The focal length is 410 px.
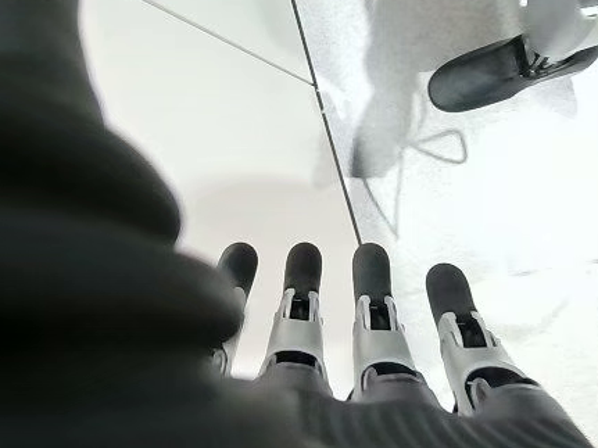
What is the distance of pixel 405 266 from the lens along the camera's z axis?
1.848 feet

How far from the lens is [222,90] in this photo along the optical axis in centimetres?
31.3

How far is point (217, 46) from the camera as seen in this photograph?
12.57 inches

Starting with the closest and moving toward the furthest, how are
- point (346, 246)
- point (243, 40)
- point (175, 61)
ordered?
point (175, 61) < point (243, 40) < point (346, 246)

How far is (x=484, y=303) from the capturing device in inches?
20.99

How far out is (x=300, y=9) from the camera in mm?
590

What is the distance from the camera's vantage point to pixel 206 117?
28.8 cm

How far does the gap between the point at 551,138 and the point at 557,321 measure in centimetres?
22.3

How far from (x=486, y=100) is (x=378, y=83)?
5.41 inches

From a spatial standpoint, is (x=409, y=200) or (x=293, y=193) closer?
(x=293, y=193)

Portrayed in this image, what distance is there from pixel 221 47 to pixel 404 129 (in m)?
0.30

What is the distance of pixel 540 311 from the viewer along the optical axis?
0.51 metres

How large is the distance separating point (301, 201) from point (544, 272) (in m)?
0.33

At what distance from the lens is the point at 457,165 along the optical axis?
53.5cm

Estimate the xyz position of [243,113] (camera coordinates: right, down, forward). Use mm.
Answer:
(-44, -89, 335)

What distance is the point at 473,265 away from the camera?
53.5cm

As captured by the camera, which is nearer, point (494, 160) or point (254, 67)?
point (254, 67)

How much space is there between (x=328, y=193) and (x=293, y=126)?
84 mm

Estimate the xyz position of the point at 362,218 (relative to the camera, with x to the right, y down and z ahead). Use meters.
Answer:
(0.090, -0.008, 0.580)

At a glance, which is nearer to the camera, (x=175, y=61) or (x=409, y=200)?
(x=175, y=61)

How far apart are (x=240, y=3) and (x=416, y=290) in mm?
401

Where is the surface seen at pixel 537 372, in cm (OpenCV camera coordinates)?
(30.3, 18.9, 51.5)

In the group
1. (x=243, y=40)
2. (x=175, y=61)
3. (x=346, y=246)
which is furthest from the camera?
(x=346, y=246)
